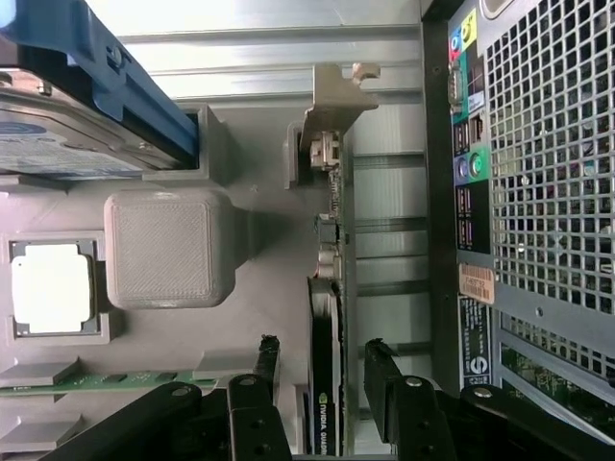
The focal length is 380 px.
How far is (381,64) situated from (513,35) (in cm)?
8.9

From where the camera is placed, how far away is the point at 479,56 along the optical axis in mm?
184

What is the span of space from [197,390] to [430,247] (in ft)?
0.54

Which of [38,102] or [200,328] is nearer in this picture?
[38,102]

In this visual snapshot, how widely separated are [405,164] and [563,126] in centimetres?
10.9

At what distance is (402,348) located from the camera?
0.24m

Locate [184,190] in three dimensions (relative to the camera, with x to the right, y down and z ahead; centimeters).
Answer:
(-2.9, -1.0, 8.9)

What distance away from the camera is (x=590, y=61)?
0.12 metres

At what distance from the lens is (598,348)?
0.12 m

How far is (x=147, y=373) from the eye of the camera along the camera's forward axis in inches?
8.78

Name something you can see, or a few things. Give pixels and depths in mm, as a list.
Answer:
- gpu (324,394): 156 mm

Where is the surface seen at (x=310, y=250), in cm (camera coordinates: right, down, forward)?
(0.3, 0.9, 23.2)

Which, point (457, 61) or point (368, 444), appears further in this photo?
point (368, 444)

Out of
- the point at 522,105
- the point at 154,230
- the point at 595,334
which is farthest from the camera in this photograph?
the point at 522,105

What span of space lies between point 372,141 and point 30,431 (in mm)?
264

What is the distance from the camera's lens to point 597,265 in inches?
4.69

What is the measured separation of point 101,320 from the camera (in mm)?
215

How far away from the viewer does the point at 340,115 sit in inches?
4.75
